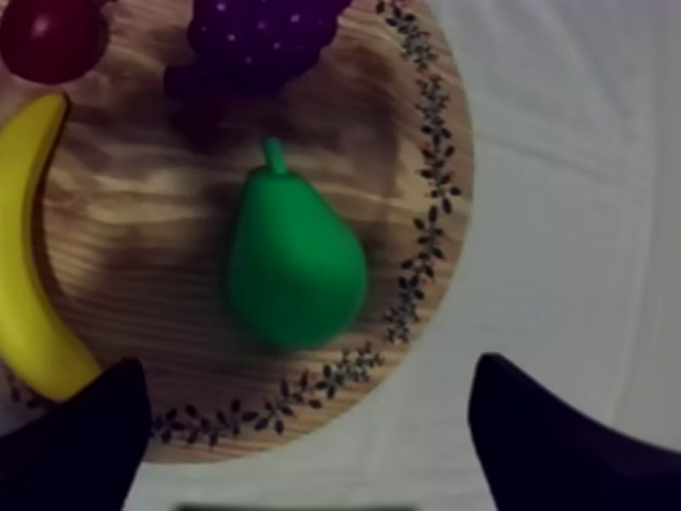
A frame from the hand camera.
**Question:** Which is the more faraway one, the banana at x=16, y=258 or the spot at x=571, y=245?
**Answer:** the spot at x=571, y=245

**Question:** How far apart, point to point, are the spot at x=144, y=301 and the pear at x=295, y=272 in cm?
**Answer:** 8.2 centimeters

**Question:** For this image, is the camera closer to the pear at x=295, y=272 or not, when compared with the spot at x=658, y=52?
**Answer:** yes

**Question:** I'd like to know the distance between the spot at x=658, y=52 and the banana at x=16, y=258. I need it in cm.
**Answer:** 44.6 centimeters

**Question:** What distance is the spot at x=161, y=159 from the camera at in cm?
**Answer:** 23.6 centimeters

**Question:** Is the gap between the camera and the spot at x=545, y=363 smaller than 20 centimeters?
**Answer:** no

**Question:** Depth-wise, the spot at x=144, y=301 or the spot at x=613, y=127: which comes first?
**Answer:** the spot at x=144, y=301

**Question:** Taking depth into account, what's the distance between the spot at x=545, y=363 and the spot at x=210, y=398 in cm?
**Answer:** 21.9 centimeters

